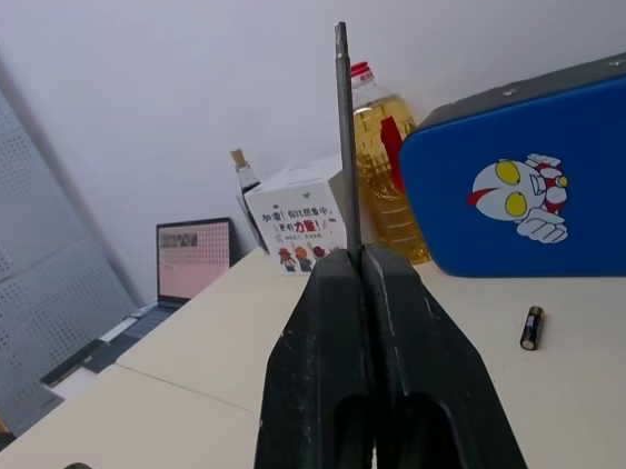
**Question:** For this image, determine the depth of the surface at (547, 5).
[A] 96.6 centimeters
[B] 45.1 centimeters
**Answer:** B

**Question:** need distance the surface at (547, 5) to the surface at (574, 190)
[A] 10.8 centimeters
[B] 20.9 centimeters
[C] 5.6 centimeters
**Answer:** B

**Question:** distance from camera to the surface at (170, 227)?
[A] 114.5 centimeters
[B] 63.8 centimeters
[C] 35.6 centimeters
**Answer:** A

